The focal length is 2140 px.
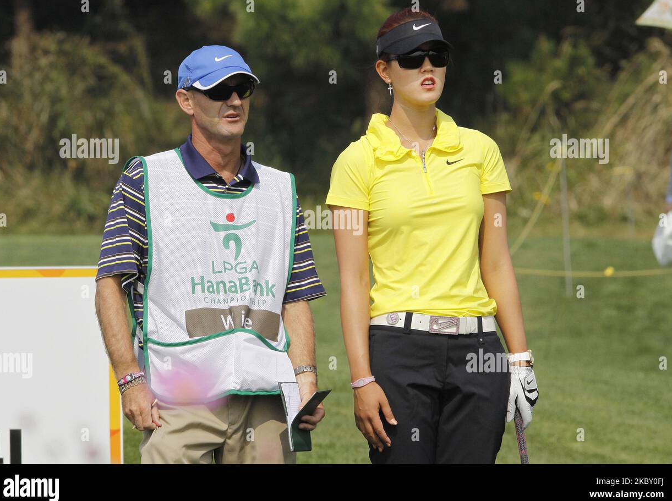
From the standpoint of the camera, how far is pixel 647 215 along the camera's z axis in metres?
24.3

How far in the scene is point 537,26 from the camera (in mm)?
30607

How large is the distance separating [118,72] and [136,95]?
43cm

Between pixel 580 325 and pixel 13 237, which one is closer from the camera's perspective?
pixel 580 325

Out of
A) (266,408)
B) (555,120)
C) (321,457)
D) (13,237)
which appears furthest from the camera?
(555,120)

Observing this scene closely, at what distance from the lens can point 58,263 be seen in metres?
19.1

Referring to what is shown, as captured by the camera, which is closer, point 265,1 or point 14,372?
point 14,372

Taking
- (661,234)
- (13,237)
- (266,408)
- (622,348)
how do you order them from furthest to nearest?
(13,237) > (622,348) > (266,408) > (661,234)

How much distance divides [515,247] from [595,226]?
2.85 m

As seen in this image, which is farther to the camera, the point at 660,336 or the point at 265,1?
the point at 265,1

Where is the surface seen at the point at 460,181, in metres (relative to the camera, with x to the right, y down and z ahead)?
(0.37, -0.21, 6.39)

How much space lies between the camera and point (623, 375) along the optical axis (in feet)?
48.7

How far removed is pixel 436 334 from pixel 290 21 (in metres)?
20.1

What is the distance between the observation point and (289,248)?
648 centimetres

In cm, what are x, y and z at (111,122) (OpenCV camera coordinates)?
(-301, -172, 2863)

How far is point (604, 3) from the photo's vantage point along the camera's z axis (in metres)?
31.9

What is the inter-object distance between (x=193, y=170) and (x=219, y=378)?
649mm

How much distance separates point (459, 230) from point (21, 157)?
72.1 feet

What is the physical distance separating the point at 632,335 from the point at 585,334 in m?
0.39

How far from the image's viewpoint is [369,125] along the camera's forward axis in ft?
22.2

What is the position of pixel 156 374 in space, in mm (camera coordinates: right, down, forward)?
(-517, 358, 6145)

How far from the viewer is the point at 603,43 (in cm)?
3092

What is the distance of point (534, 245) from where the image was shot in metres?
21.8
